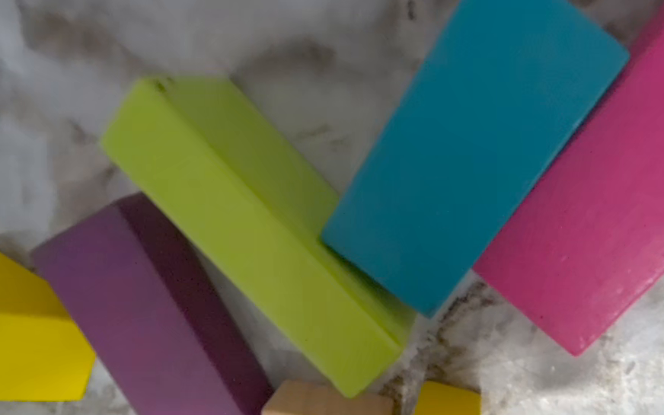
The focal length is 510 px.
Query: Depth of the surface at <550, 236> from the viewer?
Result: approx. 8.8 centimeters
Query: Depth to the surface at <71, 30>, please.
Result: approx. 12.6 centimeters
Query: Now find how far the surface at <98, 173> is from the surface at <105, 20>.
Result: approx. 3.2 centimeters
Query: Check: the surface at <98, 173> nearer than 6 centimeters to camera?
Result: no
